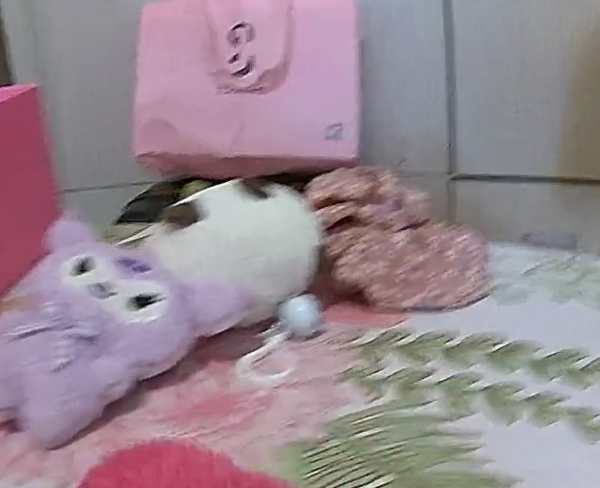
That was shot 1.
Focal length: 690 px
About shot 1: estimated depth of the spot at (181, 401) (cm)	28
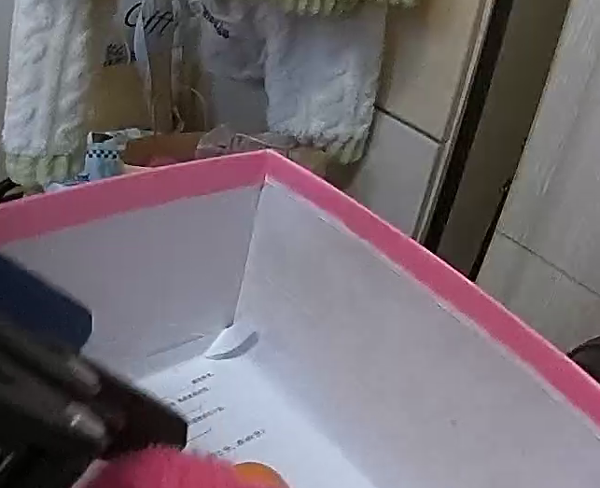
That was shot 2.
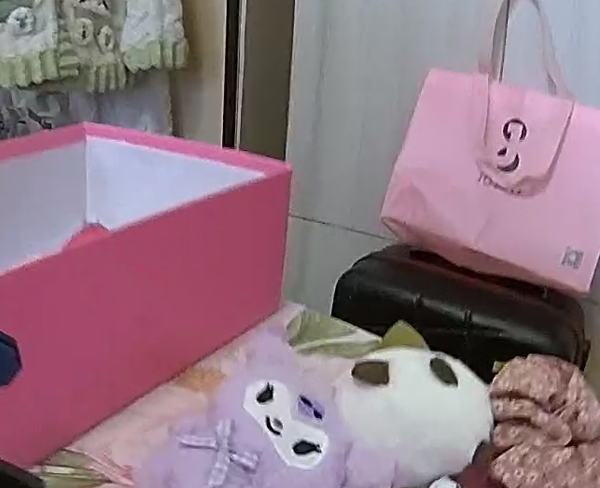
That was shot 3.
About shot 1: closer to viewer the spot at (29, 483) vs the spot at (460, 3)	spot at (29, 483)
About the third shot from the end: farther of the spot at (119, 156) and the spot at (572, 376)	spot at (119, 156)
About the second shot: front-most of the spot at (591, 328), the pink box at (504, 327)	pink box at (504, 327)
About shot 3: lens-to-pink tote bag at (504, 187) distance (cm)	94
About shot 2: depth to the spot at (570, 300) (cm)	88
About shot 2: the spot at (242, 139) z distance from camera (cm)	111
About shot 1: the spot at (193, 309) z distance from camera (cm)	29
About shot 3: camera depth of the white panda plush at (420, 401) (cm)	32
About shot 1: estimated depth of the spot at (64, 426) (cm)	24
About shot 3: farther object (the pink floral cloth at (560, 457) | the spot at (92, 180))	spot at (92, 180)
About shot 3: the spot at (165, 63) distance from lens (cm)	125
